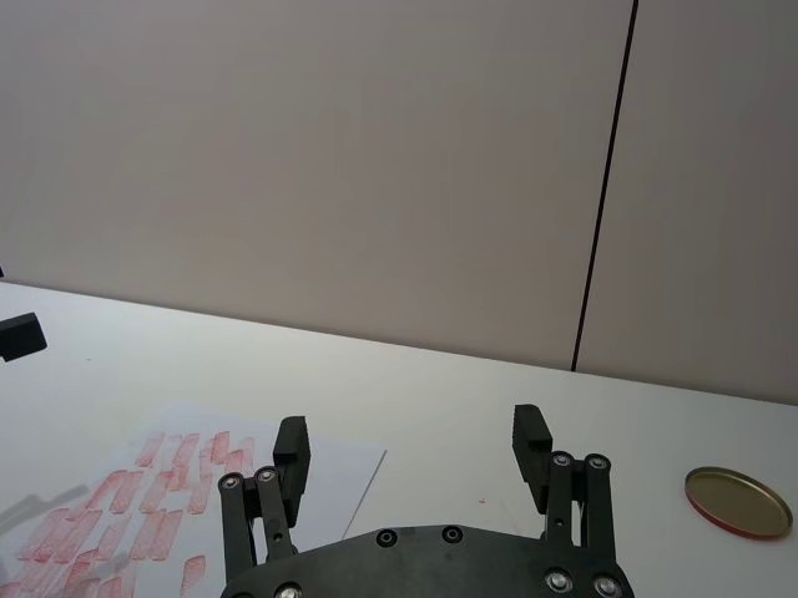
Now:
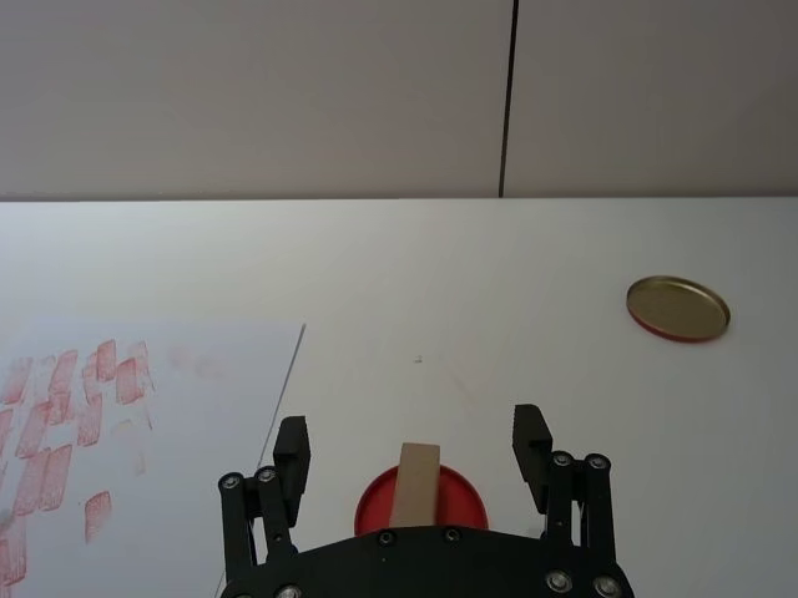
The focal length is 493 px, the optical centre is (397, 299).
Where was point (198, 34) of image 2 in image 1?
[347, 210]
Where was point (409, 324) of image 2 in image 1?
[477, 467]
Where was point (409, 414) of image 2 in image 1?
hidden
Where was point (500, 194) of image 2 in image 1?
[573, 368]
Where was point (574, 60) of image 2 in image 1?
[646, 267]
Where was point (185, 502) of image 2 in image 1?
hidden
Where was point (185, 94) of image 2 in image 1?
[325, 249]
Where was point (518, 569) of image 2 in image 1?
on the gripper
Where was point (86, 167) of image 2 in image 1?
[234, 291]
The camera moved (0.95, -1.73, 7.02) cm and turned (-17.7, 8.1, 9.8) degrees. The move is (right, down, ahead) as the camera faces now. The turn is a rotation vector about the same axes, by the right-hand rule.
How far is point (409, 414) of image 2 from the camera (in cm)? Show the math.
Match in image 1: hidden, so can't triangulate
Depth ≈ 30.7 cm
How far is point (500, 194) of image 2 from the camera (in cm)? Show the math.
Match in image 1: (573, 368)
Lens distortion: small
Corrected for the turn = (573, 368) rotated by (17.7, -8.1, -9.8) degrees = (495, 191)
Parallax in x = 495 - 500 = -5 px, too small to triangulate
Depth ≈ 49.7 cm
